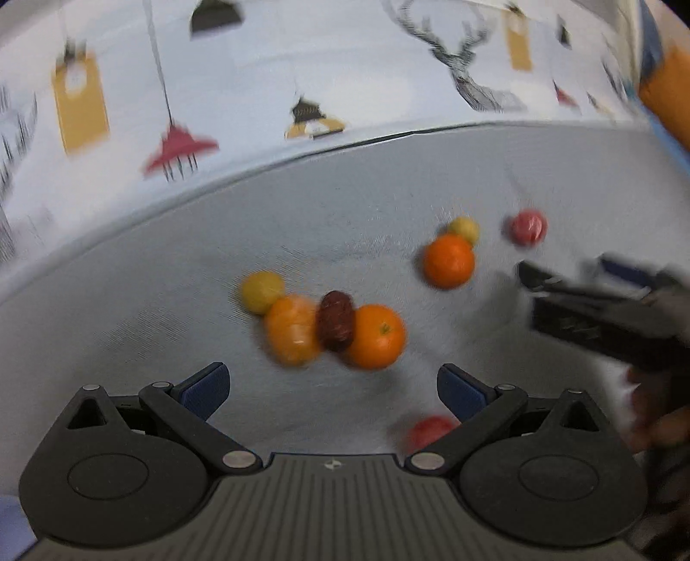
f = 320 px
Tell me how far into the scene pixel x=316, y=284 sits, measured from the camera. (Unit: centimetres)
20.8 cm.
please estimate depth for pixel x=146, y=206
(Unit: centimetres)
23.9 cm.
Which of these is closer to the viewer: pixel x=167, y=257 or pixel x=305, y=180?
Pixel x=167, y=257.
Depth estimate for pixel x=455, y=319, please. (Unit: centimetres)
20.0 cm.
Work out how far pixel x=253, y=230 is from pixel x=455, y=319. (Unit: centimetres)
15.5 cm.
If you stretched a string from pixel x=316, y=284 straight to pixel x=127, y=193, how long would it be in centimetres?
20.6 cm.
